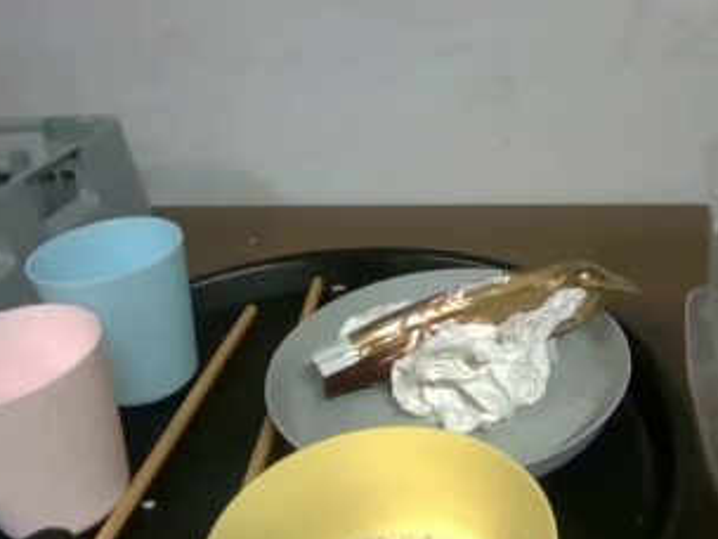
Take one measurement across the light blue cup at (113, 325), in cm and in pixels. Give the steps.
Real span ≈ 10.2 cm
Endpoints: (100, 223), (124, 406)
Apparent span = √((124 - 100)² + (406 - 223)²) = 185 px
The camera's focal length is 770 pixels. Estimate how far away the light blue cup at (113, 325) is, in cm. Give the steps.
Distance = focal length × real span / apparent span = 770 × 10.2 / 185 = 42.5 cm
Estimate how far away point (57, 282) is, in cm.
40.2
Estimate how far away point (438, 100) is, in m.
0.608
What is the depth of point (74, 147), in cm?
52.3
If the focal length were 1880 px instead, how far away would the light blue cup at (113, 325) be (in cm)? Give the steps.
Distance = focal length × real span / apparent span = 1880 × 10.2 / 185 = 103.7 cm
